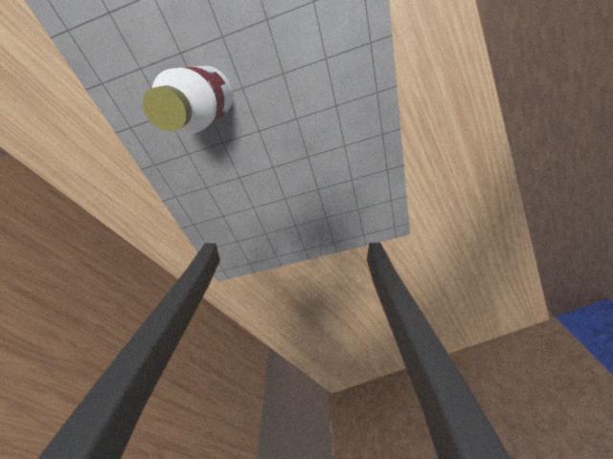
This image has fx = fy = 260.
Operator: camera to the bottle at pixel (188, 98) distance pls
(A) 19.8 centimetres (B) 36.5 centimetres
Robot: (A)
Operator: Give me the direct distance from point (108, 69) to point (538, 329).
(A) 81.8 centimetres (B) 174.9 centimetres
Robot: (A)
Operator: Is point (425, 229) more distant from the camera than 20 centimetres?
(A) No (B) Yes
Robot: (B)
